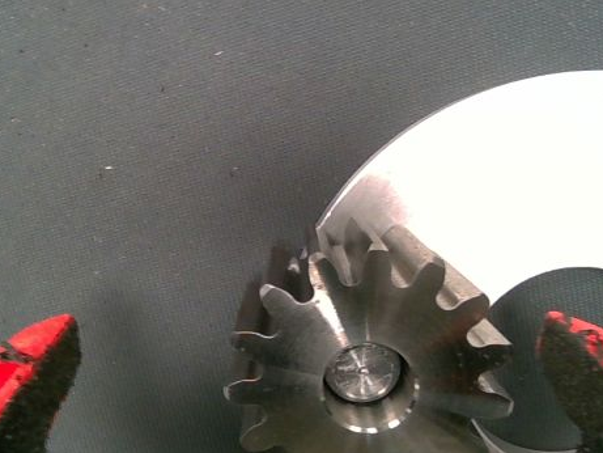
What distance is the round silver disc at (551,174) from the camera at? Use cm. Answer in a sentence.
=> From the lens, the round silver disc at (551,174) is about 11.3 centimetres away.
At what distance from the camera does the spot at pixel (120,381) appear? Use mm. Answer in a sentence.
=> The range from the camera to the spot at pixel (120,381) is 128 millimetres.
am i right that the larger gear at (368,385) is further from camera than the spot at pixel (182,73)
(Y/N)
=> N
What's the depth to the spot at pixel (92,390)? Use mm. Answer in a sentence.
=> In camera coordinates, the spot at pixel (92,390) has a depth of 128 millimetres.
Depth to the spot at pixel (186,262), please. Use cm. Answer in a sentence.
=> In this image, the depth of the spot at pixel (186,262) is roughly 12.1 centimetres.
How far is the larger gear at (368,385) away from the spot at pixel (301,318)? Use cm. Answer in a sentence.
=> The spot at pixel (301,318) lies at a distance from the larger gear at (368,385) of about 2.0 centimetres.
